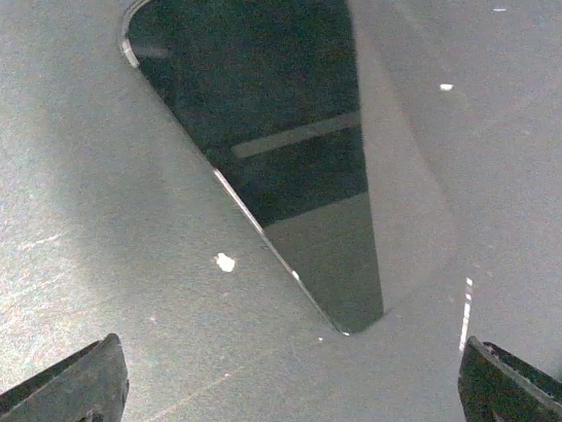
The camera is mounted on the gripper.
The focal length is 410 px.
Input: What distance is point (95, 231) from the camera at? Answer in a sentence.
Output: It's roughly 13.3 cm from the lens.
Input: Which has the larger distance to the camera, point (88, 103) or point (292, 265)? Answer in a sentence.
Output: My answer is point (292, 265).
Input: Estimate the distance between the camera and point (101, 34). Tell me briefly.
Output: 12.1 cm from the camera.
